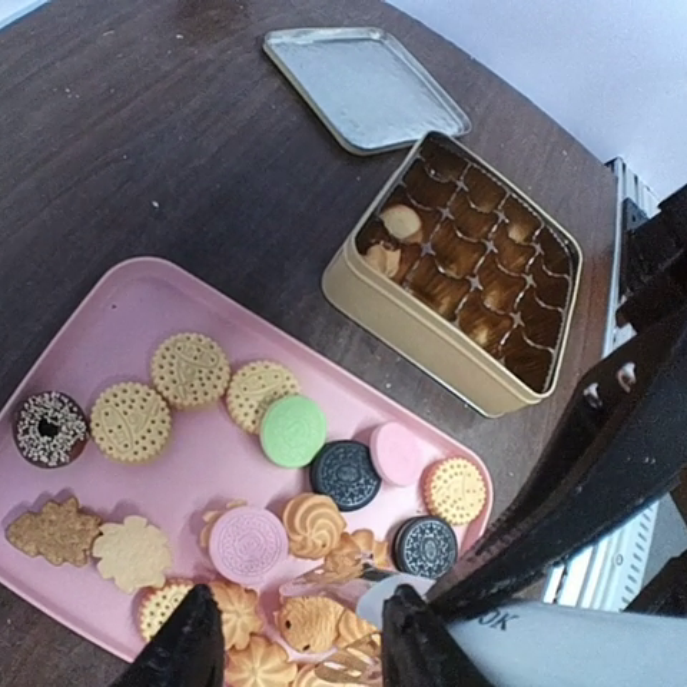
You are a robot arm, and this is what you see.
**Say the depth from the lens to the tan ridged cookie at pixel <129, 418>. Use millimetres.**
roughly 264 millimetres

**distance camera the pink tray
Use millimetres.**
roughly 301 millimetres

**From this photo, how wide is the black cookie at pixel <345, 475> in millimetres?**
roughly 45 millimetres

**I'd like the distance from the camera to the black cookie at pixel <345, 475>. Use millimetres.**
roughly 288 millimetres

